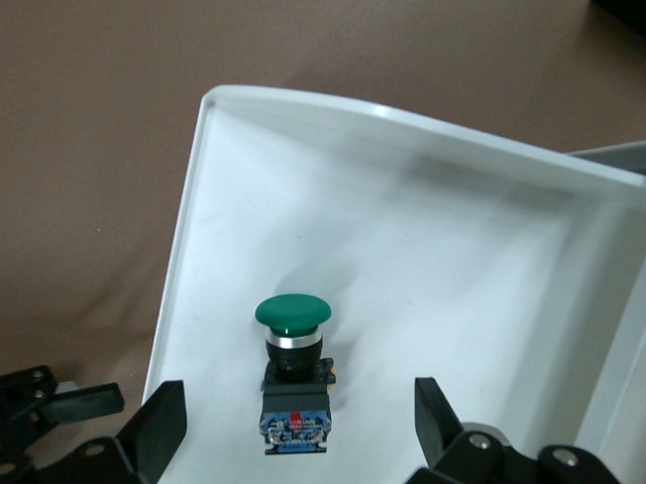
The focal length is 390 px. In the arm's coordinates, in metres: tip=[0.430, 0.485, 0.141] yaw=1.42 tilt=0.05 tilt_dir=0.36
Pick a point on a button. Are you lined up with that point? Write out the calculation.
Button: at (296, 389)
Where the gripper would land: (301, 351)
Error right in the image ≈ -0.003 m
Error up in the image ≈ -0.021 m
Image right, in the arm's axes = (cos(yaw), sin(yaw)) = (cos(1.42), sin(1.42)) = (0.150, 0.989)
Image up, in the arm's axes = (-sin(yaw), cos(yaw)) = (-0.989, 0.150)
Move = error right · image right + error up · image up = -0.003 · (0.150, 0.989) + (-0.021) · (-0.989, 0.150) = (0.020, -0.006) m
New position = tip + move = (0.430, 0.485) + (0.020, -0.006) = (0.450, 0.479) m
Distance to move = √(0.020² + (-0.006)²) = 0.021 m
Lined up (within 0.02 m)? 0.021 ≥ 0.02, so no
